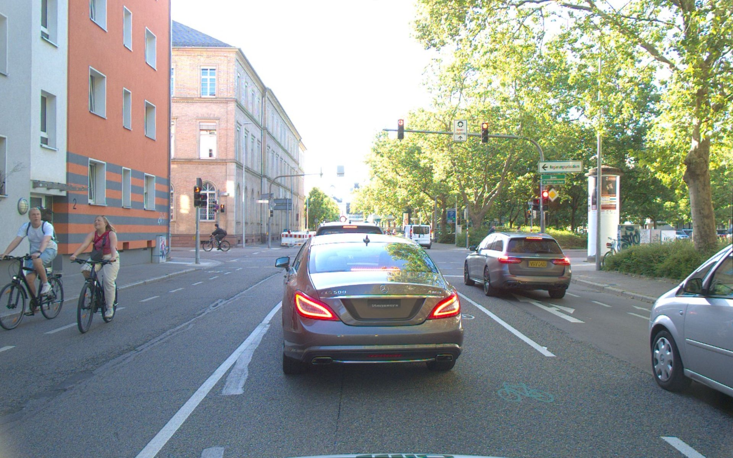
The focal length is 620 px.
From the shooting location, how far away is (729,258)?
5.50 meters

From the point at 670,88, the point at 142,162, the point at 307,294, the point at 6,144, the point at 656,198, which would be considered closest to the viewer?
the point at 307,294

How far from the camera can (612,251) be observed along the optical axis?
23615 millimetres

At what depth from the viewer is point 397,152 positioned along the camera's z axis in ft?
240

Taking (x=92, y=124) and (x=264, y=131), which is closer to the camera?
(x=92, y=124)

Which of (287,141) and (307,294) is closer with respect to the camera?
(307,294)

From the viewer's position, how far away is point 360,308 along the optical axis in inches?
215

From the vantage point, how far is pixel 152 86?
81.6 ft

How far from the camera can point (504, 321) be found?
10404 mm

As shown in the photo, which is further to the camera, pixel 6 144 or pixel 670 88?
pixel 670 88

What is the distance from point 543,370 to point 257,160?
49.2 metres

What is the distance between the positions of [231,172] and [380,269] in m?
39.5

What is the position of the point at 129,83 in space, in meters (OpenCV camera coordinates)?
(-8.84, -4.93, 22.47)

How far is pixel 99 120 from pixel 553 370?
17.6 meters

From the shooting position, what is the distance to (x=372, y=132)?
2827 inches

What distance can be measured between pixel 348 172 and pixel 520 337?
130 ft

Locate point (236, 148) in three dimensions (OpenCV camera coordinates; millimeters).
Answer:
(-9827, -5282, 44476)

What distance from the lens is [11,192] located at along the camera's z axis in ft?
48.6

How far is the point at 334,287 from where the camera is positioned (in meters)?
5.70

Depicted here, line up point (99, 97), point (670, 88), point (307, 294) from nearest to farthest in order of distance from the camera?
1. point (307, 294)
2. point (670, 88)
3. point (99, 97)

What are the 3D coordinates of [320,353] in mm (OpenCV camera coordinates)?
(-471, 1105, 5581)

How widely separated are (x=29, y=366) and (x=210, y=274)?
538 inches

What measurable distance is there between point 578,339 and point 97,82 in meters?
17.8
